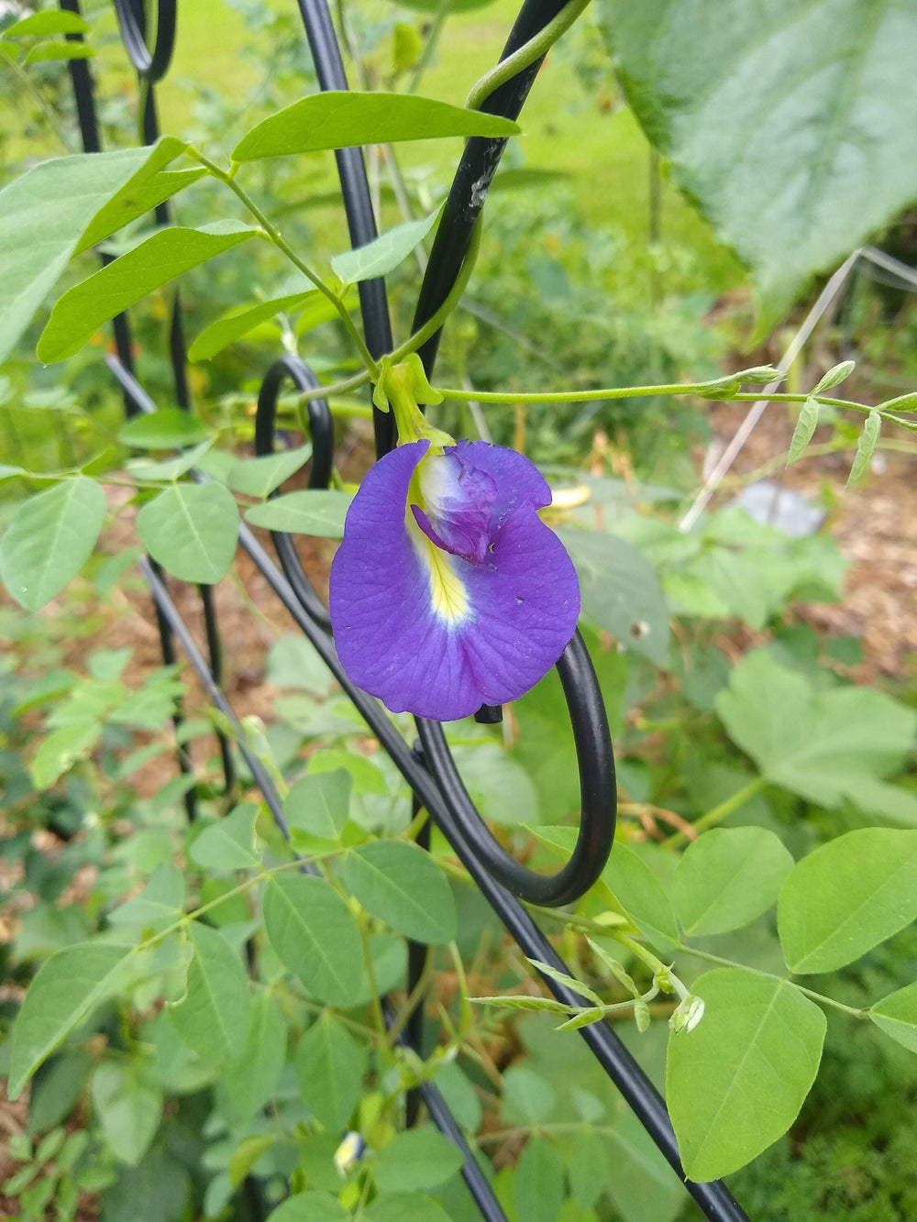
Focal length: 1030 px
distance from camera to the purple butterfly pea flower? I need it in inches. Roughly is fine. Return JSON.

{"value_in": 7}

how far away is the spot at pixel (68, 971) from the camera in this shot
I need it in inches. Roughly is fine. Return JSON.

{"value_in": 9}

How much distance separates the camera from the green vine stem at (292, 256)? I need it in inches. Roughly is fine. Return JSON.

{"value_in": 7}

